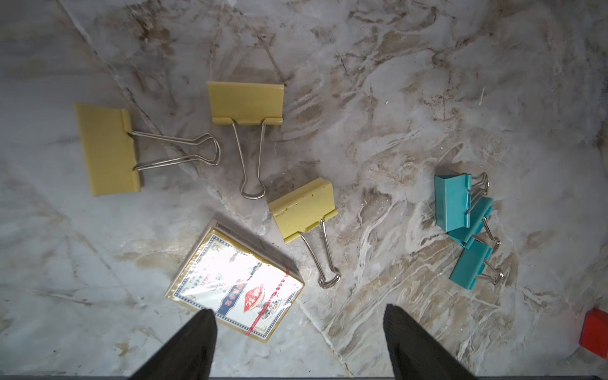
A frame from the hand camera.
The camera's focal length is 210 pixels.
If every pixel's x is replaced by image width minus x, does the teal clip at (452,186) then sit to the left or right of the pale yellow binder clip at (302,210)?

left

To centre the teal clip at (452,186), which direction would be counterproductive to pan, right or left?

left

